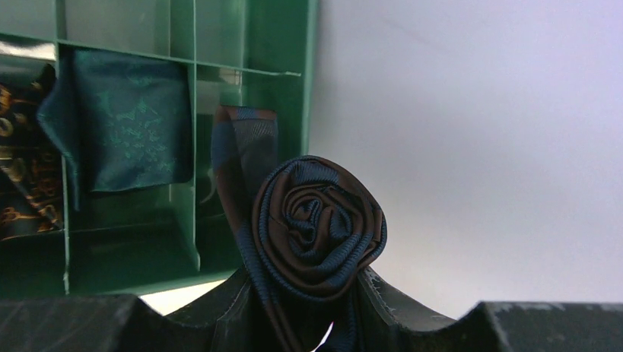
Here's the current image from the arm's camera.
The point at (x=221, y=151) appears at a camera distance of 11.0 cm.
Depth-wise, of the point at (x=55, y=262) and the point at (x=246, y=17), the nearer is the point at (x=55, y=262).
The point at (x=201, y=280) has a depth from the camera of 18.3 cm.
